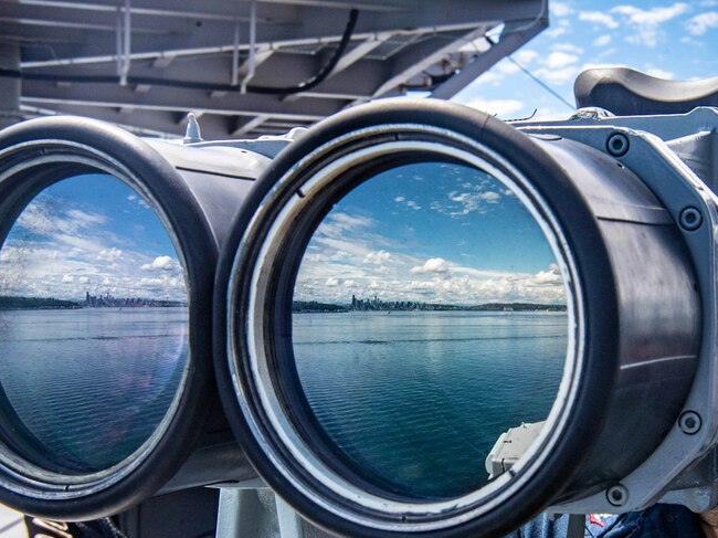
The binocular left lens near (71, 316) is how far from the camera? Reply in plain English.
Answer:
Its depth is about 72.4 cm.
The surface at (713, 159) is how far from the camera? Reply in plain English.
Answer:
Its depth is about 72.2 cm.
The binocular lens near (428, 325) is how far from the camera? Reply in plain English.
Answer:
Its depth is about 66.6 cm.
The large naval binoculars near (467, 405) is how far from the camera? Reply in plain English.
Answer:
Its depth is about 66.1 cm.
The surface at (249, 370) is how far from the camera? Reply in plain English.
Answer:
Its depth is about 65.8 cm.
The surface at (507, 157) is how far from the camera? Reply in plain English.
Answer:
Its depth is about 60.8 cm.
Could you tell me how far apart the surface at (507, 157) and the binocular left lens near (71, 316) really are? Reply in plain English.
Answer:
It comes to 20.8 cm.
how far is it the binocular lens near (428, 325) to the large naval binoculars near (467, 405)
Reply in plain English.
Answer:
My estimate is 3.2 cm.
